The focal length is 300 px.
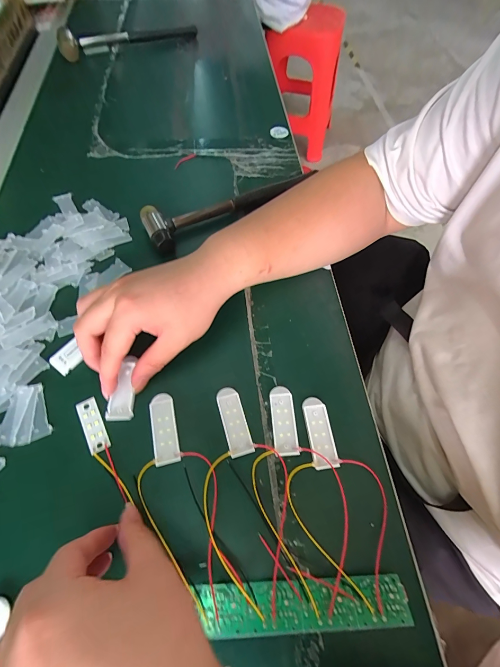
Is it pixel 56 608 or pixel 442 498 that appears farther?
pixel 442 498

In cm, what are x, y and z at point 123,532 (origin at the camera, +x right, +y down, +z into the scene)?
(-8.3, 13.1, 19.9)

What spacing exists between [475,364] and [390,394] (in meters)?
0.102

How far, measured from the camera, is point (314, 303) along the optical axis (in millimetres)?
324

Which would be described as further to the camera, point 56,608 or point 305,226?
point 305,226

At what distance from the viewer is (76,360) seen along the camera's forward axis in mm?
282

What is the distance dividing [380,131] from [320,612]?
236.3 centimetres

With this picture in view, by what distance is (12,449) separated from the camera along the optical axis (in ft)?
0.810

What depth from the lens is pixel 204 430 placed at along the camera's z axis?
0.261 metres

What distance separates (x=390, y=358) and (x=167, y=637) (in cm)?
32.0

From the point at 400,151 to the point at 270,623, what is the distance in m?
0.402

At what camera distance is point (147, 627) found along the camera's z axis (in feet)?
0.456

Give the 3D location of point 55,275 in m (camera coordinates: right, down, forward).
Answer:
(-0.202, -0.060, 0.316)

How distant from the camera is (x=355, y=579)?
0.689 ft

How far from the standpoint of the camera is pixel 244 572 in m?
0.215

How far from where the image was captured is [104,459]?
0.815 feet

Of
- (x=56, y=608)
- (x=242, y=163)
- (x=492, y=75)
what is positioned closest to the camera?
(x=56, y=608)

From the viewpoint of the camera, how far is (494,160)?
234mm

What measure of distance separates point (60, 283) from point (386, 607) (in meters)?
0.387

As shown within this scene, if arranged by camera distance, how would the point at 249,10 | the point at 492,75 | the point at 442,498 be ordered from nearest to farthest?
the point at 492,75 < the point at 442,498 < the point at 249,10

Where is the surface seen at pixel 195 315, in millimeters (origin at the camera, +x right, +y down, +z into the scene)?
(-46, -15, 257)

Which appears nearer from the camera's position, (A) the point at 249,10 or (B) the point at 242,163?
(B) the point at 242,163
